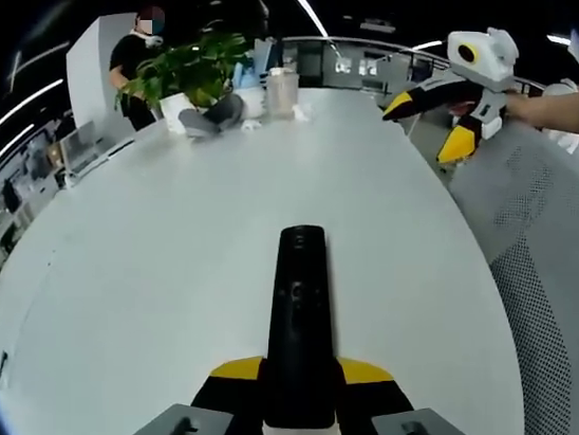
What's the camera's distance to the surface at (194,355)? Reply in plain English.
Approximately 0.119 m.
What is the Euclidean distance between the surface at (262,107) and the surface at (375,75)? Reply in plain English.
It's about 5.259 m.
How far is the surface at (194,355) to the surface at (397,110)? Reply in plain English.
About 0.324 m apart.
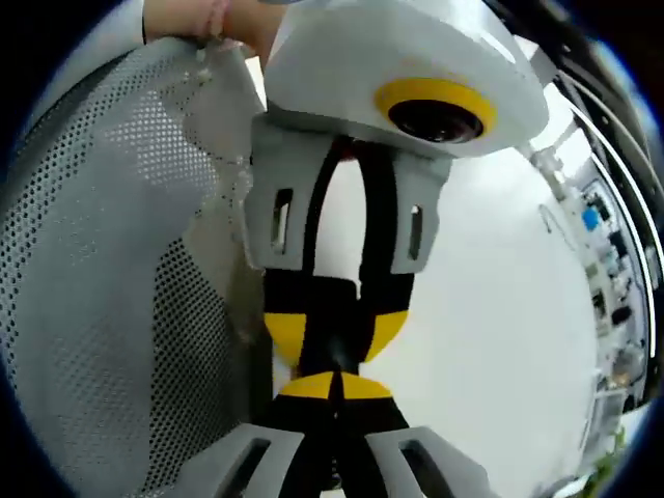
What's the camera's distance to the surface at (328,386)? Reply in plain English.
Approximately 0.085 m.
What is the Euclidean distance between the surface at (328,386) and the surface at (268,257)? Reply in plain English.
It's about 0.060 m.
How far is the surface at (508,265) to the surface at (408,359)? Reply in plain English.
About 0.215 m apart.
